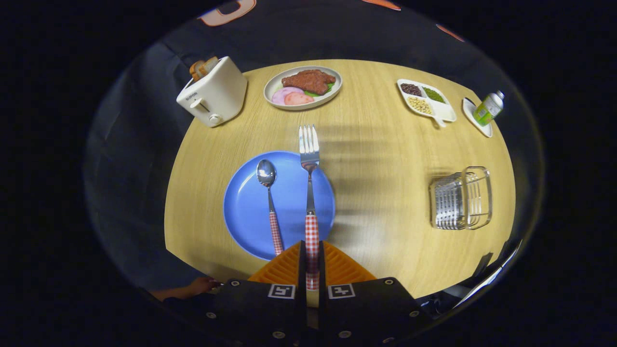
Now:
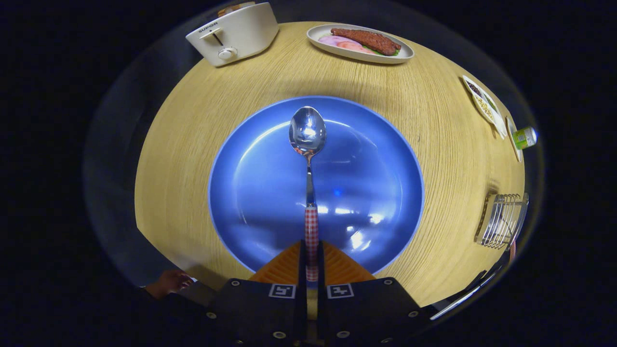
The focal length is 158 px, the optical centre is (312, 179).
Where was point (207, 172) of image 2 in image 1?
[221, 202]
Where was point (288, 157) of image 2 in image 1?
[263, 187]
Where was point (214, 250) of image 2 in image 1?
[233, 252]
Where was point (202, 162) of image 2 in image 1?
[217, 196]
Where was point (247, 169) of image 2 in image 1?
[243, 197]
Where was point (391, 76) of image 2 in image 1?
[323, 115]
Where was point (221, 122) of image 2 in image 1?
[225, 171]
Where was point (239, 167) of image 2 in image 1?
[239, 196]
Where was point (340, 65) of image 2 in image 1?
[288, 118]
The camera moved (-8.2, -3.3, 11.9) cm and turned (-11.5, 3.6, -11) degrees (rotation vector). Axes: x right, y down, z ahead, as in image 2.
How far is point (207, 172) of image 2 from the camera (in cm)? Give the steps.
Match in image 1: (221, 202)
Lens distortion: too large to triangulate
Depth: about 18.0 cm
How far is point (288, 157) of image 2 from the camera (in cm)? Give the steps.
Match in image 1: (263, 187)
Lens distortion: small
With the camera's turn undone = (263, 187) rotated by (11.5, -3.6, 11) degrees = (253, 144)
Parallax in x = 253 - 288 = -35 px
Pixels from centre = 253 - 312 = -59 px
Depth = (focal length * move right - pixels from centre * move ahead) / parallax = (158 * (-8.2) - (-59) * 11.9) / (-35) = (-1295.6 - (-702.1)) / (-35) = -593.5 / (-35) = 17.0 cm
